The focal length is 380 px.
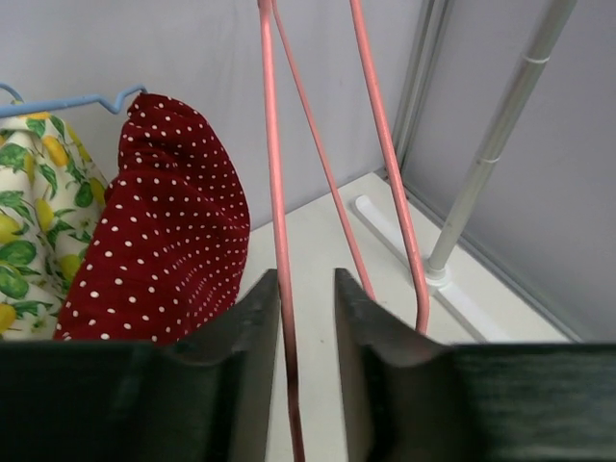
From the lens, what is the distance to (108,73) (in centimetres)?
35.9

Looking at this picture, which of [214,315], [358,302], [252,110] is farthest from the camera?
[252,110]

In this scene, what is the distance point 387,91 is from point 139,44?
39.4 centimetres

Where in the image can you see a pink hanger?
(272, 144)

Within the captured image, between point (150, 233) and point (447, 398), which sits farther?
point (150, 233)

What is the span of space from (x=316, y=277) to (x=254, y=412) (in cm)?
51.0

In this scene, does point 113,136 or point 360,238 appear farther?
point 360,238

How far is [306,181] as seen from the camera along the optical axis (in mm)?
654

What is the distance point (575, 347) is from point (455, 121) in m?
0.650

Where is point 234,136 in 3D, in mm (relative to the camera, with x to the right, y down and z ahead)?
(-98, -122, 498)

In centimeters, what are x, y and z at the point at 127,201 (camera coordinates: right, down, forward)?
(-11.1, -1.6, 23.0)

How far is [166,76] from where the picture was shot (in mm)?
394

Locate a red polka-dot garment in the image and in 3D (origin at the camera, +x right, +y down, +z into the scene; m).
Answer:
[167, 221], at (-0.098, -0.005, 0.262)

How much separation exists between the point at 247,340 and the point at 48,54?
0.364m

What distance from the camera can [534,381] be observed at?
0.032 m

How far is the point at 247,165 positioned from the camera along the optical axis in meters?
0.546

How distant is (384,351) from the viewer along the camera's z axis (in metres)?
0.071

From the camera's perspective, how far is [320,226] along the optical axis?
0.655 m

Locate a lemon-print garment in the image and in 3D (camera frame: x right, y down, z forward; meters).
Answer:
(30,212), at (-0.177, -0.010, 0.238)

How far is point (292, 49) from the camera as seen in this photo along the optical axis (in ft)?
1.520
